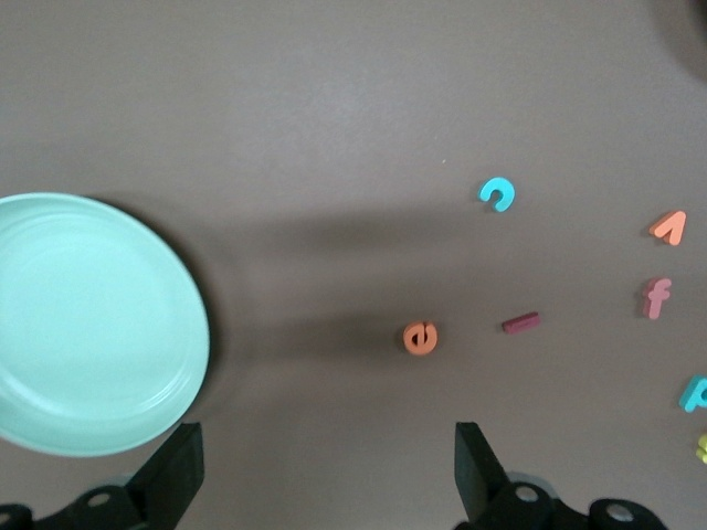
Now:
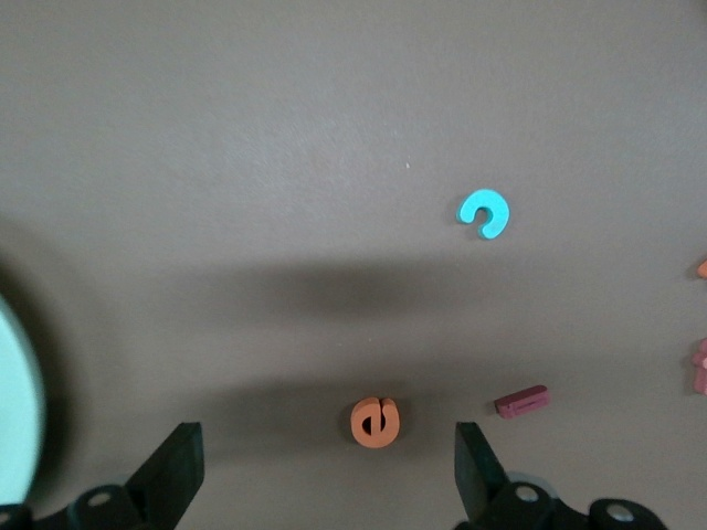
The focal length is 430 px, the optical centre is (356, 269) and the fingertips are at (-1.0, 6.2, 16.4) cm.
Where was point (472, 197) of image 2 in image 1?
[489, 183]
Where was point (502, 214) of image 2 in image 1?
[509, 195]
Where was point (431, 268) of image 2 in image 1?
[458, 232]
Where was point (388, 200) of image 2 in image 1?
[428, 184]
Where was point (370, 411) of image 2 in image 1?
[417, 330]
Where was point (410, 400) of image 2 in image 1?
[444, 322]
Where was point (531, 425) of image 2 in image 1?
[527, 339]
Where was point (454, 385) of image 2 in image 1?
[474, 312]
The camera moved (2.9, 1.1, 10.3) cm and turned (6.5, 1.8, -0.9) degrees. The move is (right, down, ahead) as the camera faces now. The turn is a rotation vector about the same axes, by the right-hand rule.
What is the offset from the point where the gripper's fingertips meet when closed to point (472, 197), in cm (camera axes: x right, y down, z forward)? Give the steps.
Match in image 1: (489, 183)
Lens distortion: small
Without the rotation = (489, 183) rotated by (-6.5, -1.8, 0.9) degrees = (473, 235)
Shift in y = 235 − 197 = 38 px
Pixels from centre = 235 − 269 = -34 px
Depth = (focal length × move down − pixels from centre × move ahead) / shift = (430 × 1.1 − (-34) × 10.3) / 38 = (473 − (-350.2)) / 38 = 823.2 / 38 = 21.7 cm
Right of the camera = (x − centre x) × depth / focal length = (472 − 356) × 21.7 / 430 = 5.9 cm
Down from the camera = (y − centre y) × depth / focal length = (197 − 269) × 21.7 / 430 = -3.6 cm
From the fingertips = (right, down, depth) − fingertips = (5.9, -3.6, 21.7) − (-1.0, 6.2, 16.4) = (6.9, -9.8, 5.3) cm
Between the fingers? no
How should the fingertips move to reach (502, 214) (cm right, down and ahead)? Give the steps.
Match in image 1: (509, 195)
Lens distortion: small
Without the rotation = (509, 195) rotated by (-6.5, -1.8, 0.9) degrees = (493, 247)
Shift in y = 247 − 214 = 33 px
Pixels from centre = 247 − 269 = -22 px
Depth = (focal length × move down − pixels from centre × move ahead) / shift = (430 × 1.1 − (-22) × 10.3) / 33 = (473 − (-226.6)) / 33 = 699.6 / 33 = 21.2 cm
Right of the camera = (x − centre x) × depth / focal length = (502 − 356) × 21.2 / 430 = 7.2 cm
Down from the camera = (y − centre y) × depth / focal length = (214 − 269) × 21.2 / 430 = -2.7 cm
From the fingertips = (right, down, depth) − fingertips = (7.2, -2.7, 21.2) − (-1.0, 6.2, 16.4) = (8.2, -8.9, 4.8) cm
Between the fingers? no
